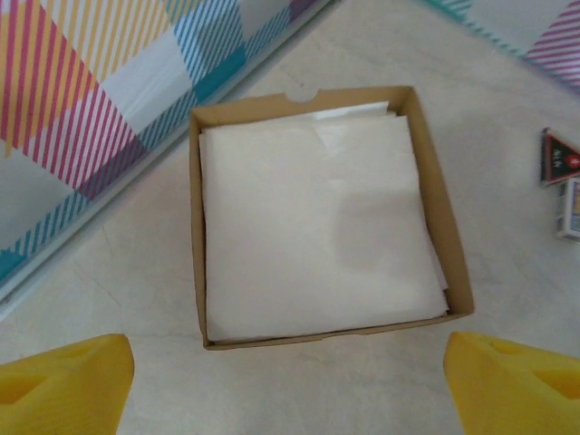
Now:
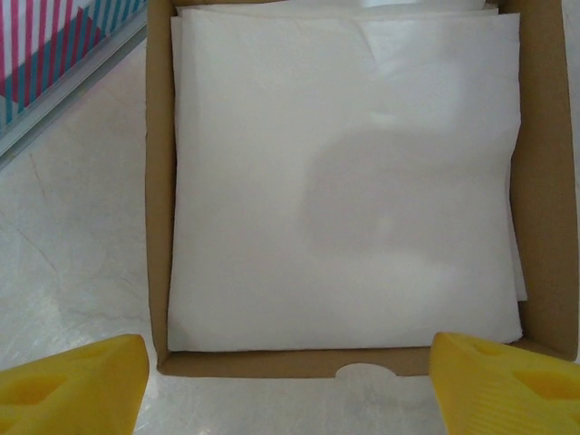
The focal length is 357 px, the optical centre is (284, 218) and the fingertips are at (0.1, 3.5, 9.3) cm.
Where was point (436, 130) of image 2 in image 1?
[368, 185]
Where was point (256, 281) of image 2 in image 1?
[264, 290]
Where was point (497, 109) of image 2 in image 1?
[403, 169]
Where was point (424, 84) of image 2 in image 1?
[358, 159]
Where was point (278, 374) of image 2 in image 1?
[285, 343]
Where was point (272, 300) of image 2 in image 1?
[276, 302]
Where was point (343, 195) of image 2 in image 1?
[316, 231]
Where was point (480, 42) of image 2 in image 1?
[387, 133]
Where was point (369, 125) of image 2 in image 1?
[327, 187]
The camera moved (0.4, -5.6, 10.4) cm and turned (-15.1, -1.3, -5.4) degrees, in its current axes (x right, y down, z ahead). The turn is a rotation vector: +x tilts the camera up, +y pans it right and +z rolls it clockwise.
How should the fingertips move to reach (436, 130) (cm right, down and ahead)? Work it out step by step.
Same point in image 1: (368, 185)
Lens distortion: small
Without the rotation = (368, 185) rotated by (15.1, 1.3, 5.4) degrees = (389, 94)
Disparity in x = 389 − 436 = -47 px
Pixels from centre = 389 − 284 = 105 px
Depth = (focal length × move right − pixels from centre × move ahead) / disparity = (357 × 0.4 − 105 × 10.4) / (-47) = (142.8 − 1092) / (-47) = -949.2 / (-47) = 20.2 cm
Right of the camera = (x − centre x) × depth / focal length = (436 − 284) × 20.2 / 357 = 8.6 cm
Down from the camera = (y − centre y) × depth / focal length = (130 − 218) × 20.2 / 357 = -5.0 cm
Offset = (right, down, depth) − fingertips = (8.6, -5.0, 20.2) − (0.1, 3.5, 9.3) = (8.5, -8.5, 10.9) cm
Would closing now pinch that exact spot? no
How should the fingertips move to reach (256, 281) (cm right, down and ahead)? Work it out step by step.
Same point in image 1: (264, 290)
Lens distortion: small
Without the rotation = (264, 290) rotated by (15.1, 1.3, 5.4) degrees = (270, 193)
Disparity in y = 193 − 281 = -88 px
Pixels from centre = 193 − 218 = -25 px
Depth = (focal length × move down − pixels from centre × move ahead) / disparity = (357 × (-5.6) − (-25) × 10.4) / (-88) = (-1999.2 − (-260)) / (-88) = -1739.2 / (-88) = 19.8 cm
Right of the camera = (x − centre x) × depth / focal length = (256 − 284) × 19.8 / 357 = -1.6 cm
Down from the camera = (y − centre y) × depth / focal length = (281 − 218) × 19.8 / 357 = 3.5 cm
Offset = (right, down, depth) − fingertips = (-1.6, 3.5, 19.8) − (0.1, 3.5, 9.3) = (-1.7, 0.0, 10.5) cm
Would closing now pinch that exact spot? no
